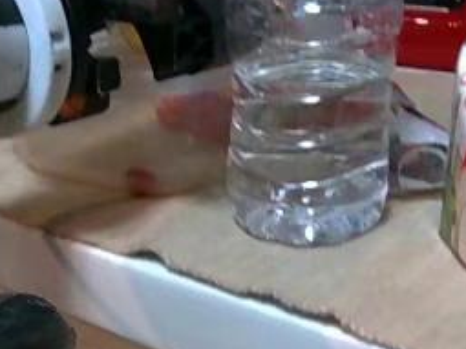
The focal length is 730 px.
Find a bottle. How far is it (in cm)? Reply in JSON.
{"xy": [313, 66], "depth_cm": 24.3}
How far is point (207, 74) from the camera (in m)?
0.292
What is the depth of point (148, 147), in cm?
30.9
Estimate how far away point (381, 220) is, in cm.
28.7
